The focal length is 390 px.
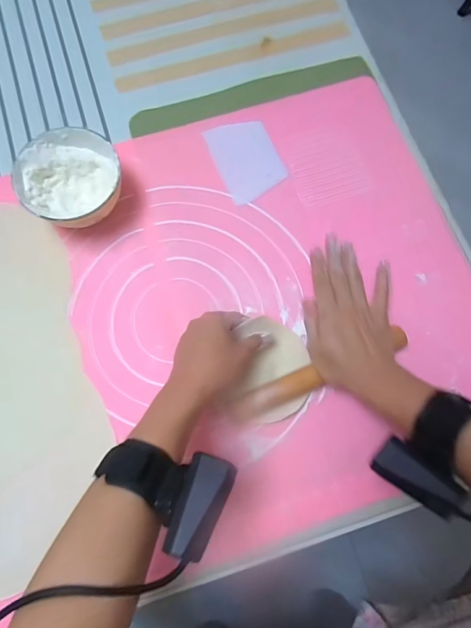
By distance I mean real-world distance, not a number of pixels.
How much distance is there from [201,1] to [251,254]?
411 mm

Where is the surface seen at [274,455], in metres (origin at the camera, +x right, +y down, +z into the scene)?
(0.042, 0.153, 0.418)

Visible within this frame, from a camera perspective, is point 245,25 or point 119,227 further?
point 245,25

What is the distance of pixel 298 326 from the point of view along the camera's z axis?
1.487 ft

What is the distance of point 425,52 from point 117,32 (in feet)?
3.394

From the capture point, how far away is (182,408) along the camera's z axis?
1.033 feet

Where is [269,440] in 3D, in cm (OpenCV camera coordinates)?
(3.7, 13.7, 41.9)

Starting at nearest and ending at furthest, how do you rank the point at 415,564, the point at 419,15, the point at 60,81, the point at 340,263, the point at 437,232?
1. the point at 340,263
2. the point at 437,232
3. the point at 60,81
4. the point at 415,564
5. the point at 419,15

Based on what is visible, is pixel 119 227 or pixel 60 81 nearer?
pixel 119 227

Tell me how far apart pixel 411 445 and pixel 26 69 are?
0.665m

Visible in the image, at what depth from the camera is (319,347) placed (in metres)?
0.399

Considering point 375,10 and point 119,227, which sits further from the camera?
point 375,10

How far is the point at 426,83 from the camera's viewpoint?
3.859ft

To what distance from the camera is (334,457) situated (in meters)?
0.415

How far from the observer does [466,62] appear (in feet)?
3.665

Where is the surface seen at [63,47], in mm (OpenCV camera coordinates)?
(-246, -381, 551)

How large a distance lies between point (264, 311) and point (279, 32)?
0.426 meters

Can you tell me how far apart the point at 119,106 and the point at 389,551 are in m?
0.932

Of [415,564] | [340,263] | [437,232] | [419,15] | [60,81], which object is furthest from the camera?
[419,15]

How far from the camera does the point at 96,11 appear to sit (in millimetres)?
564

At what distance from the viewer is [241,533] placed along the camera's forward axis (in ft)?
1.267

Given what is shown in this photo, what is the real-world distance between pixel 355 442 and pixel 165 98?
51.2cm

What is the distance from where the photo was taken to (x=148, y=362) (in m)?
0.441
